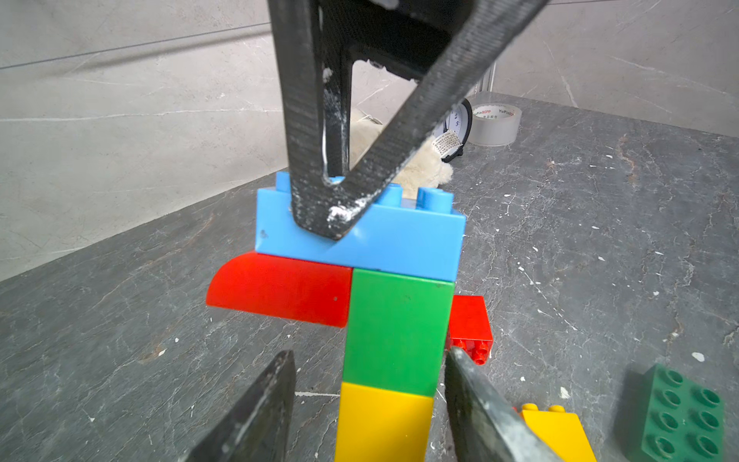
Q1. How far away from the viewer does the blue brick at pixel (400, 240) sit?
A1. 7.8 cm

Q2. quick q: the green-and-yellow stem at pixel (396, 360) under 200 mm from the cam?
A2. Yes

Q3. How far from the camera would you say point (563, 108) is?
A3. 59.5 cm

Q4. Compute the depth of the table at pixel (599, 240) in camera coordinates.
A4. 29.7 cm

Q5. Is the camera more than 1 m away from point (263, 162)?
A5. No

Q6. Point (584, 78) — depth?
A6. 60.7 cm

